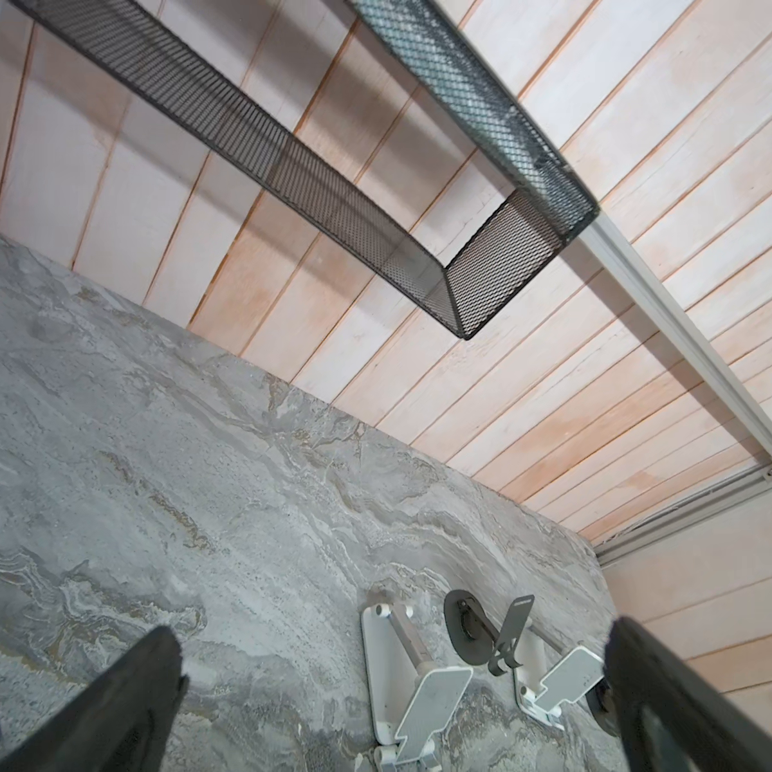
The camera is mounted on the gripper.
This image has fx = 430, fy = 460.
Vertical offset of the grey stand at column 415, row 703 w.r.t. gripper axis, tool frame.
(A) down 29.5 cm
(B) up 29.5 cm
A
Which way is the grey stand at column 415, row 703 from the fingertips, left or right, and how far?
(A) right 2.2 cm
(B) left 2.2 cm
A
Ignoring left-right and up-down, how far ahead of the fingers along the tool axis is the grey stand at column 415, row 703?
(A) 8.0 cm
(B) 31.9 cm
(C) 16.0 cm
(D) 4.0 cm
C
